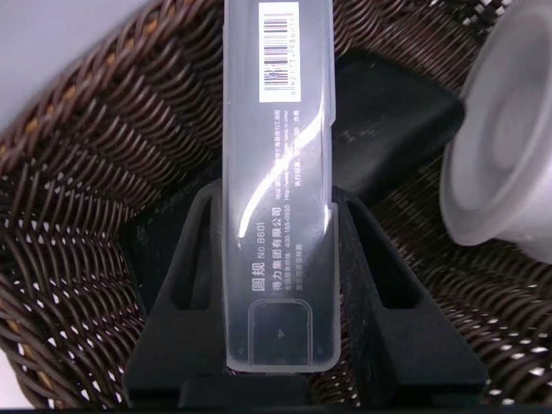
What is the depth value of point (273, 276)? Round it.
0.10 m
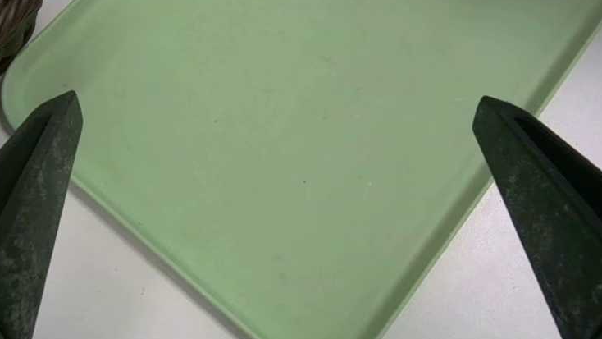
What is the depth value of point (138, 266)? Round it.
0.30 m
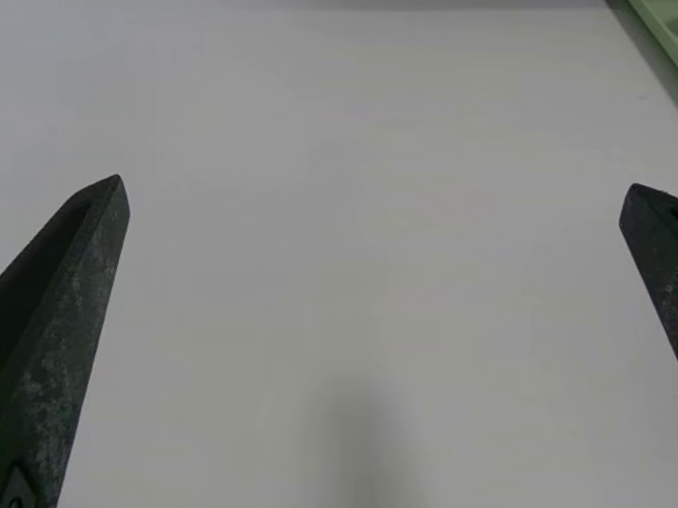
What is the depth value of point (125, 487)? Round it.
0.19 m
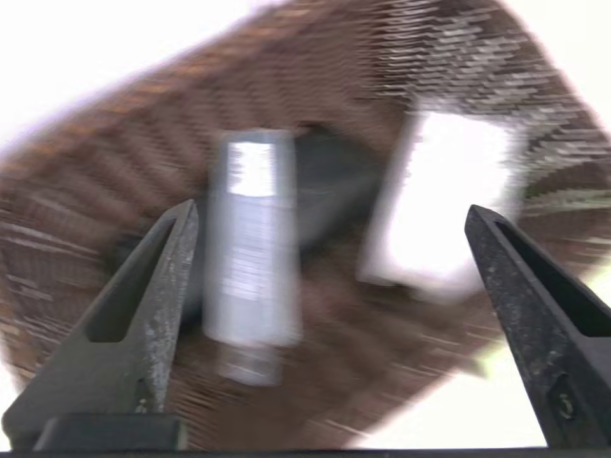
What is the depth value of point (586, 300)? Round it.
0.09 m
